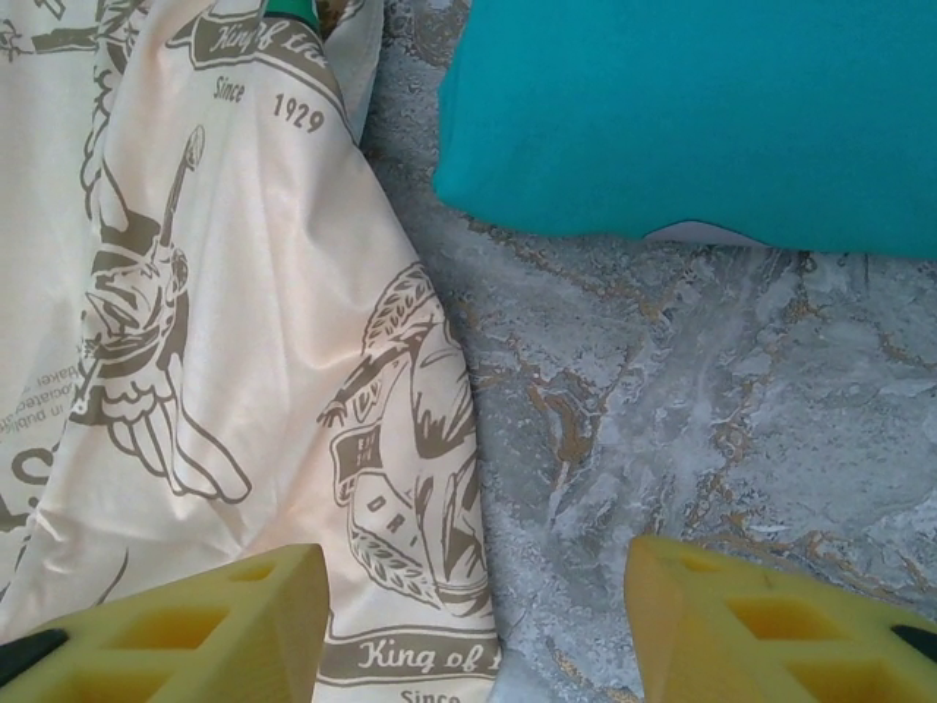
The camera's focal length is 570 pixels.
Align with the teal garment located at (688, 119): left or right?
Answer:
right
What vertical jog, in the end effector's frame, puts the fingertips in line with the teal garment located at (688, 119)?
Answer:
2.5 inches up
